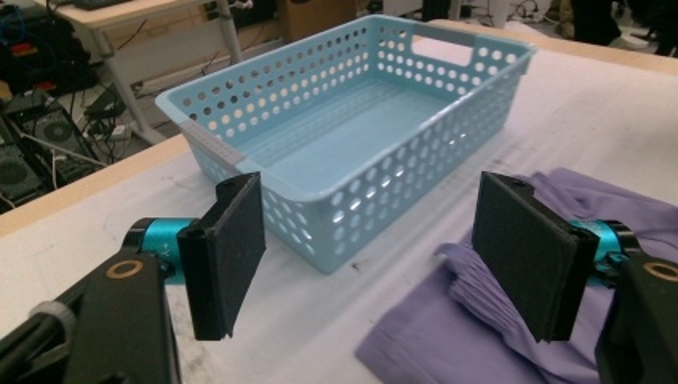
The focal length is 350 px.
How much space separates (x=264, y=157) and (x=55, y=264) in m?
0.196

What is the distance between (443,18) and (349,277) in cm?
140.7

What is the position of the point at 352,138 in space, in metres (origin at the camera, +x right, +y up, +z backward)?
(0.014, 0.058, -0.375)

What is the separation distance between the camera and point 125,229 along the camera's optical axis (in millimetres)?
298

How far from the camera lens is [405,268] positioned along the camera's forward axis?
0.816 ft

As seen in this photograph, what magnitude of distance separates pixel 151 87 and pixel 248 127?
215.2 centimetres

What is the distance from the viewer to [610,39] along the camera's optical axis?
173.5 cm

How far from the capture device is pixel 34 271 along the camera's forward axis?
0.884 ft

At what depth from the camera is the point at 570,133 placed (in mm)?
361

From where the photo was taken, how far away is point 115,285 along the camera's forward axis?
0.202ft

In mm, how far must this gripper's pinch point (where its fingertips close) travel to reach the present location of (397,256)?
152

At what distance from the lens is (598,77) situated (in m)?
0.453

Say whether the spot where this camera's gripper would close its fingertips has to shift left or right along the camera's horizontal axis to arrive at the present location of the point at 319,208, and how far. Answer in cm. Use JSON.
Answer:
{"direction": "left", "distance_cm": 2.1}

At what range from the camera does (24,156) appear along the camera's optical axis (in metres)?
1.137

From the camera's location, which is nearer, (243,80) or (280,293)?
(280,293)

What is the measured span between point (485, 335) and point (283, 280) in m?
0.134

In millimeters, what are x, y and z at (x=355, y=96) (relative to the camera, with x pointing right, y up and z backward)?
(21, 122, -443)

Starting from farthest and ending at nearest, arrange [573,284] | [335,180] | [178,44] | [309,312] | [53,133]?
[178,44] → [53,133] → [335,180] → [309,312] → [573,284]

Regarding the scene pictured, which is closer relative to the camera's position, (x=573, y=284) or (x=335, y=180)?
(x=573, y=284)

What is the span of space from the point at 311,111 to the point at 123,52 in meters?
1.494

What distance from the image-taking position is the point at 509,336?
0.611 feet

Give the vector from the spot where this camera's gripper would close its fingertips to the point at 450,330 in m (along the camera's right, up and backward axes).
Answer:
(0.054, -0.072, -0.085)

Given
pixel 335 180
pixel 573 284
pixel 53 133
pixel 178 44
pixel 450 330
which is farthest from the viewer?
pixel 178 44

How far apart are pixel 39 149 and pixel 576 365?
1.634 meters

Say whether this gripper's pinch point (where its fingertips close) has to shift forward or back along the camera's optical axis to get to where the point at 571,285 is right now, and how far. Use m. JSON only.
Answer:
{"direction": "back", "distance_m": 0.042}

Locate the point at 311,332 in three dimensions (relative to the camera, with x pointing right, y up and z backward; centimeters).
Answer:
(-1.8, -8.7, -21.7)

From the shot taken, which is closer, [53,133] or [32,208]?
[32,208]
